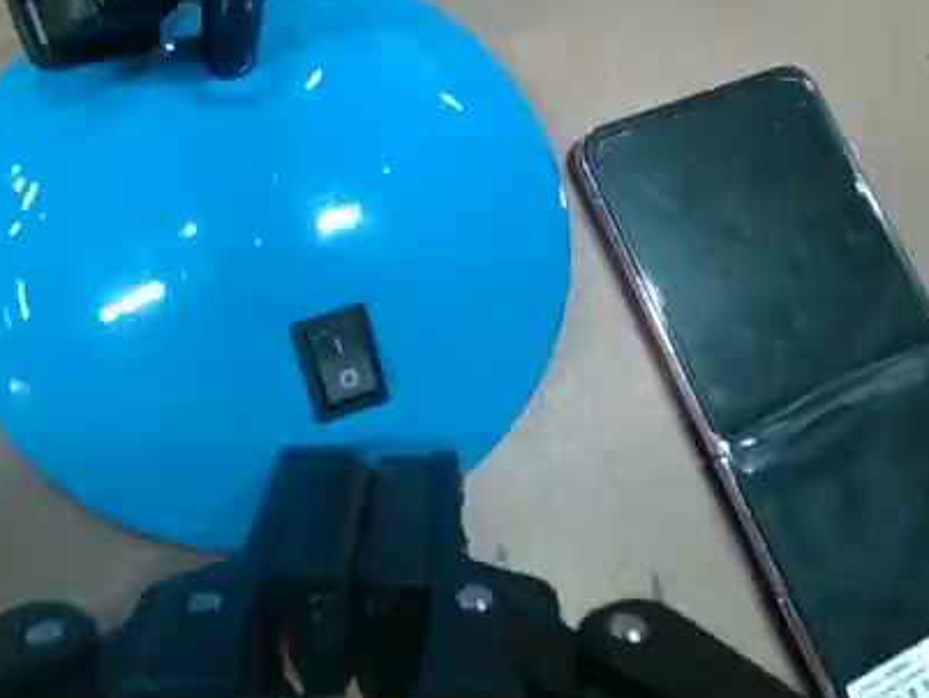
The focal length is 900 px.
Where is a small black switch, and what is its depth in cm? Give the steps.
Pixel: (333, 343)
Edges: (328, 315), (353, 409)
Apparent size = √((353 − 328)² + (409 − 315)²) = 97 px
Real size ≈ 2.0 cm
Distance = focal length × real size ÷ apparent size = 900 × 2.0 ÷ 97 = 18.6 cm
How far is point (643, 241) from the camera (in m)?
0.22
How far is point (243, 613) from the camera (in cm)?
9.5
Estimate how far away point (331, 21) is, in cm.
21.0
